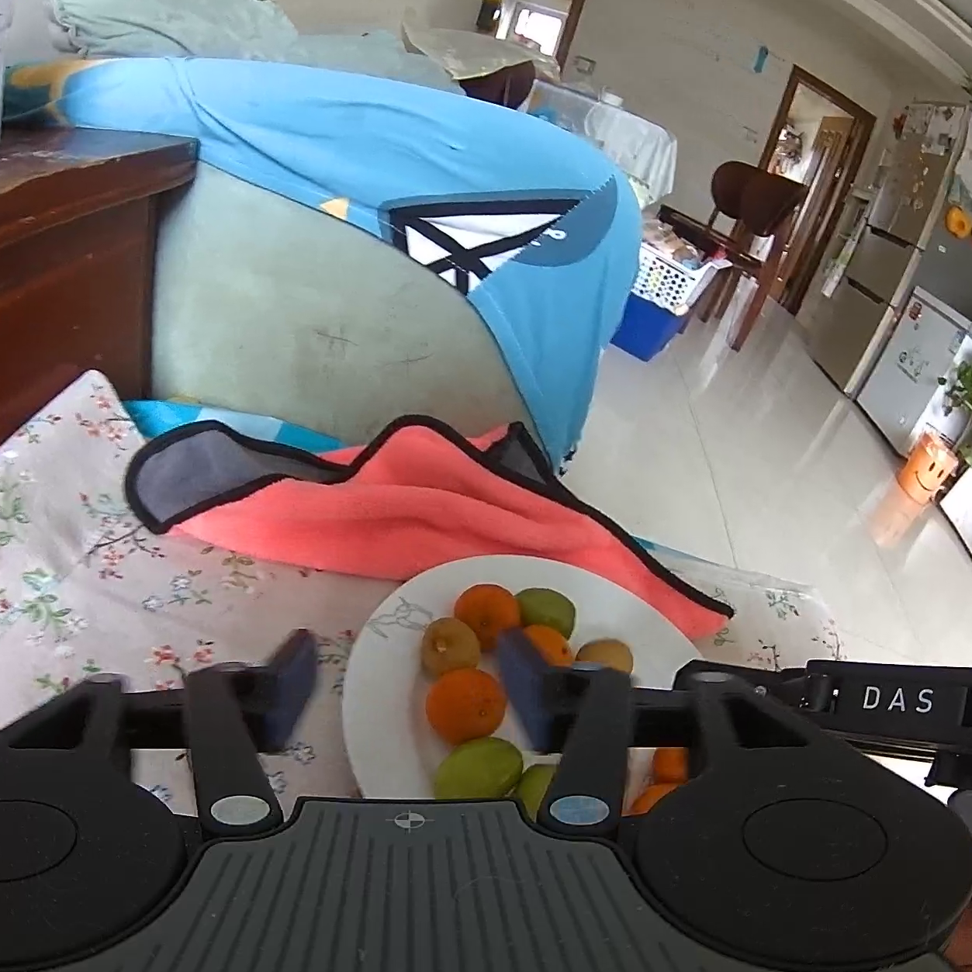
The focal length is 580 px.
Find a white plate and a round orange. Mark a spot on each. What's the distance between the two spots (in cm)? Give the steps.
White plate: pixel (395, 752), depth: about 21.9 cm
Round orange: pixel (489, 608), depth: about 26.7 cm
Gap in the image plane: about 6.7 cm
Depth gap = 26.7 - 21.9 = 4.8 cm
Total distance = sqrt(gap in the image plane^2 + depth gap^2) = sqrt(6.7^2 + 4.8^2) = 8.2 cm
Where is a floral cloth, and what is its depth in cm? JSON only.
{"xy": [32, 583], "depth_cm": 24.0}
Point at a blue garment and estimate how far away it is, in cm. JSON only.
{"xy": [503, 202], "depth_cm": 29.6}
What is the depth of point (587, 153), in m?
0.282
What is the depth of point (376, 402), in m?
0.390
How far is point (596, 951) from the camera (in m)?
0.039
